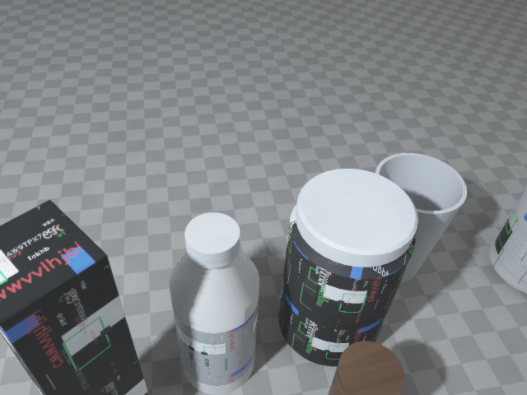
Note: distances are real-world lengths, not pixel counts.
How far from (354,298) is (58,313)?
172 millimetres

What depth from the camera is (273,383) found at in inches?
13.69

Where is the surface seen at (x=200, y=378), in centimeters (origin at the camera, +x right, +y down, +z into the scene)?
(-4.4, 12.6, 32.6)

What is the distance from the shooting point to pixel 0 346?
0.359 metres

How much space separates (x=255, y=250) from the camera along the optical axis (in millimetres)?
438

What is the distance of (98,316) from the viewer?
0.207 metres

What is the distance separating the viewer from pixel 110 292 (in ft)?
0.672

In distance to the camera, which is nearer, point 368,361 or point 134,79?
point 368,361

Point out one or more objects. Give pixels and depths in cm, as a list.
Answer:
- bottle [215, 305]: 26.7 cm

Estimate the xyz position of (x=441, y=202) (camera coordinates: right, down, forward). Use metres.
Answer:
(0.148, 0.004, 0.391)

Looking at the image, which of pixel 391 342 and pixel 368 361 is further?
pixel 391 342

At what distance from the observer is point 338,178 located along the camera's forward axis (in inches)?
12.12

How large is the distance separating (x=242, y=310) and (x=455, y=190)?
0.670ft

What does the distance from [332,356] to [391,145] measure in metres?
0.301

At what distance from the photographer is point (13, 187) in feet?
1.586

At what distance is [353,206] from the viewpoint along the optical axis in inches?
11.44

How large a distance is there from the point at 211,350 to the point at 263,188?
0.231 m

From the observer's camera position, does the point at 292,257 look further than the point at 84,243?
Yes
